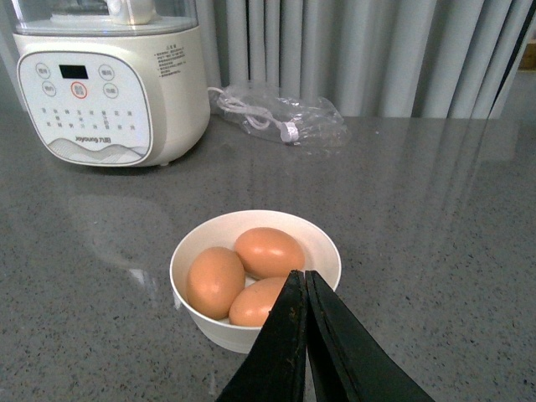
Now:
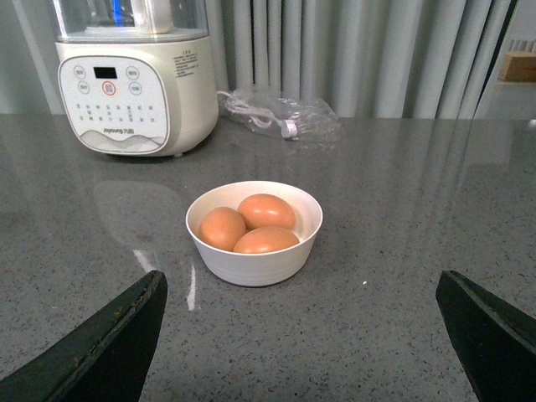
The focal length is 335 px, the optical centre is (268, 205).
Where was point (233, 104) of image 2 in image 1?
[226, 102]
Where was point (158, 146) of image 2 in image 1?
[140, 156]
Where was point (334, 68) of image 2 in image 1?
[338, 61]
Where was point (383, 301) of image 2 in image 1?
[418, 374]
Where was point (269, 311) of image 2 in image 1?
hidden
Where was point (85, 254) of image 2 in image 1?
[47, 303]
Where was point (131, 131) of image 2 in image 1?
[108, 139]
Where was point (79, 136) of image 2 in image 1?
[48, 144]
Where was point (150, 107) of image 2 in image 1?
[129, 112]
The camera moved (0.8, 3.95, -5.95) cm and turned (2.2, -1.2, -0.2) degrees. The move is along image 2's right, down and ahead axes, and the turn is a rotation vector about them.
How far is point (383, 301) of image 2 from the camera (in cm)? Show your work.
Same point in image 1: (418, 374)
Lens distortion: small
With the camera's turn undone = (418, 374) rotated by (-2.2, 1.2, 0.2) degrees = (429, 393)
Parallax in y = 393 - 301 = 92 px
Pixels from centre = 393 - 205 = 188 px
Depth = (focal length * move down - pixels from centre * move ahead) / parallax = (335 * 3.95 - 188 * (-5.95)) / 92 = (1323.25 - (-1118.6)) / 92 = 2441.85 / 92 = 26.5 cm
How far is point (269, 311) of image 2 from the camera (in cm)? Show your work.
Same point in image 1: hidden, so can't triangulate
Estimated depth ≈ 25.8 cm
